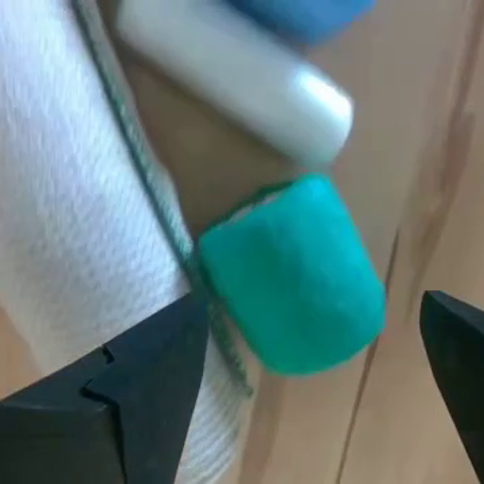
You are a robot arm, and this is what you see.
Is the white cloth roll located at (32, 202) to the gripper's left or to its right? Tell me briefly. From what I can see, left.
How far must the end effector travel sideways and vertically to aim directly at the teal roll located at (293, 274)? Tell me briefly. I'd say 0.008 metres left and 0.004 metres up.
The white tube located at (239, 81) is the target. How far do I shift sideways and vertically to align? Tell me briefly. About 0.025 metres left and 0.055 metres up.
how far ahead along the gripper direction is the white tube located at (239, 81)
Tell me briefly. Approx. 0.048 metres.
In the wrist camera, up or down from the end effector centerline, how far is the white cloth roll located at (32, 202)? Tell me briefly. That's 0.027 metres up, gripper frame.
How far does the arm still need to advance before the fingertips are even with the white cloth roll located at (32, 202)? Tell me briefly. Around 0.009 metres to go.
